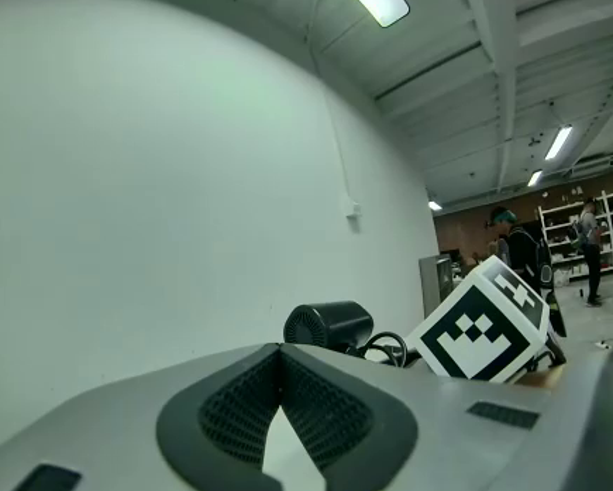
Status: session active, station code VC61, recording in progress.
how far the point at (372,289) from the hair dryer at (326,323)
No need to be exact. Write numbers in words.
ninety-six centimetres
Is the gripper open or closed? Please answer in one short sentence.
The gripper is closed.
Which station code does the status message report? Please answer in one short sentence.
The reported station code is VC61.
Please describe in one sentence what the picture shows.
The picture shows an indoor workspace with a large white wall, a black cylindrical device with a grille, a white cube bearing black-and-white marker patterns, and people near shelving in the background, with a gripper in the foreground.
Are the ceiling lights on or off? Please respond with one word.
On
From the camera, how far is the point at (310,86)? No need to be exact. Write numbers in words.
one hundred five centimetres
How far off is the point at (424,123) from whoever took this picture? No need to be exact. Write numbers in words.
two hundred sixty-seven centimetres
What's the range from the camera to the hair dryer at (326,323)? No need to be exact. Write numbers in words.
twenty-two centimetres
